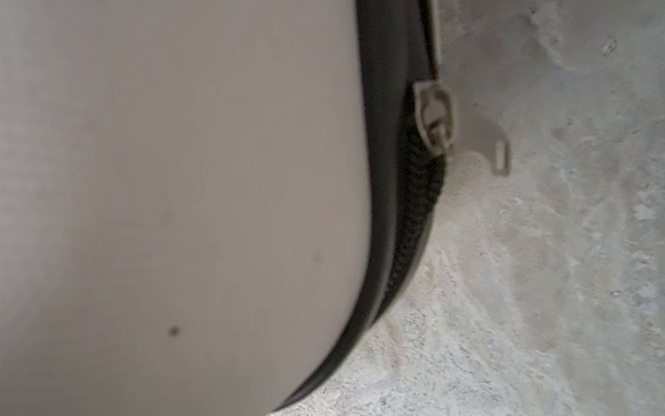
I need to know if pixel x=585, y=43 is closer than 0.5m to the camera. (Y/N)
Y
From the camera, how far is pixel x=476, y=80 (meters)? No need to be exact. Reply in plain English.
Pixel x=476, y=80 sits 0.21m from the camera.
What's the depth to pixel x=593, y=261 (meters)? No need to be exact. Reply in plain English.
Looking through the camera, pixel x=593, y=261 is about 0.20m away.
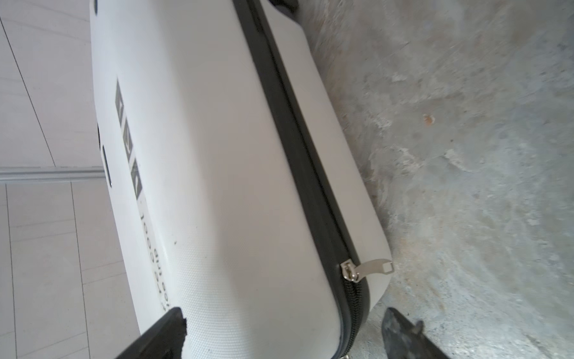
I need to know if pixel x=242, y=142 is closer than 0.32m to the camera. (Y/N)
Y
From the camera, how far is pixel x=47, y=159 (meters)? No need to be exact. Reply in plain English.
Pixel x=47, y=159 sits 0.61m from the camera.
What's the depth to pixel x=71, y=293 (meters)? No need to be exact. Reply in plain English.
Looking through the camera, pixel x=71, y=293 is about 0.59m away.
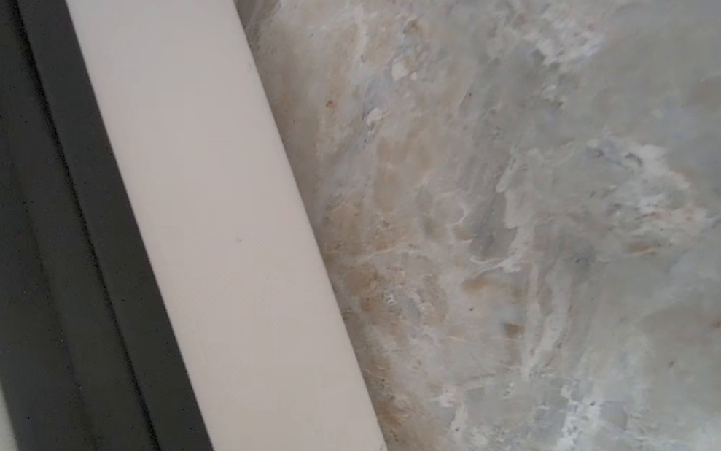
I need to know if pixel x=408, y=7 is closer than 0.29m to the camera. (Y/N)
Y
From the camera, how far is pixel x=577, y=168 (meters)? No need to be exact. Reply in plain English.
Pixel x=577, y=168 sits 0.15m from the camera.
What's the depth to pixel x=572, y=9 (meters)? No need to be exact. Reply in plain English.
Looking through the camera, pixel x=572, y=9 is about 0.15m away.
